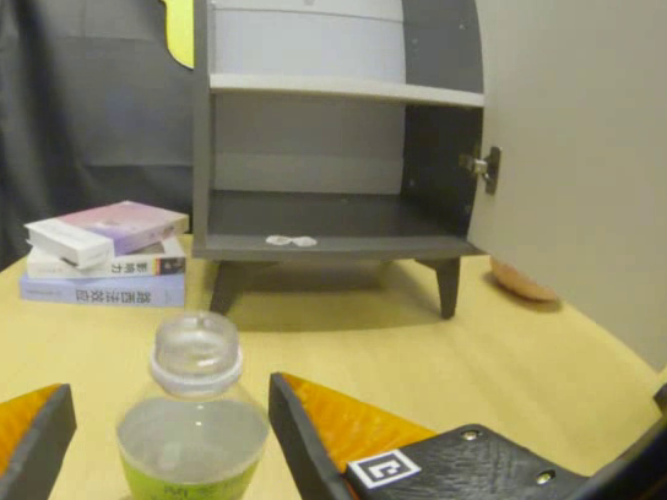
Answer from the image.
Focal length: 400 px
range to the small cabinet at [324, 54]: 61 cm.
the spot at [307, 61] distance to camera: 61 cm.
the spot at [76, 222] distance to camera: 52 cm.
